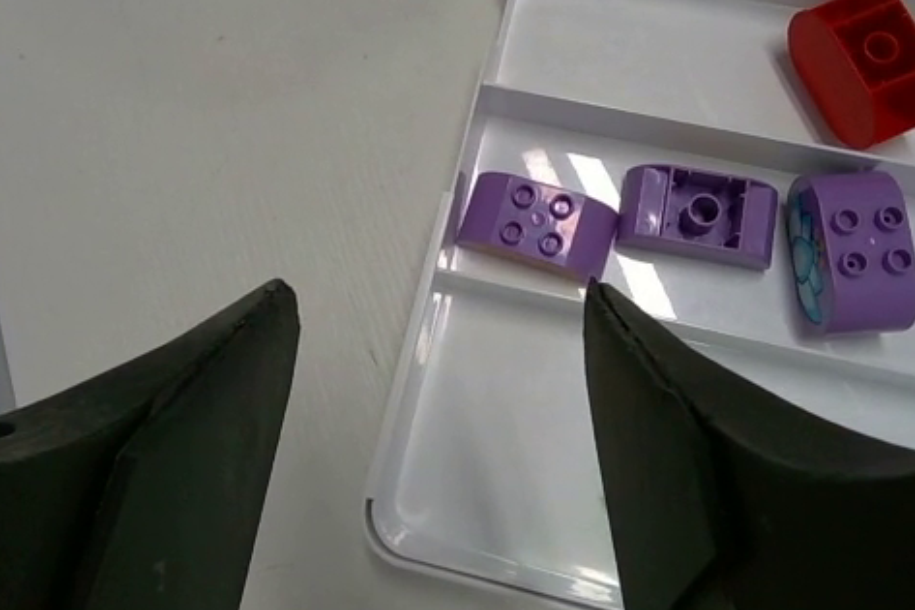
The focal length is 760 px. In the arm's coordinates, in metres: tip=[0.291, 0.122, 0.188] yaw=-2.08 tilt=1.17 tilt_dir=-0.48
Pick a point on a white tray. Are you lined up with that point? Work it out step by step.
White tray: at (639, 49)
Going straight down, the gripper lands at: (475, 372)
Gap right in the image ≈ 0.074 m
Gap up in the image ≈ 0.145 m
Image right, in the arm's axes = (cos(yaw), sin(yaw)) = (cos(-2.08), sin(-2.08)) = (-0.487, -0.873)
Image up, in the arm's axes = (-sin(yaw), cos(yaw)) = (0.873, -0.487)
Move = gap right * image right + gap up * image up = 0.074 * (-0.487, -0.873) + 0.145 * (0.873, -0.487) = (0.091, -0.135) m
Goal = tip + move = (0.291, 0.122) + (0.091, -0.135) = (0.382, -0.013) m
Distance to move = sqrt(0.091^2 + (-0.135)^2) = 0.163 m
Lined up (within 0.02 m)? 0.163 >= 0.02, so no
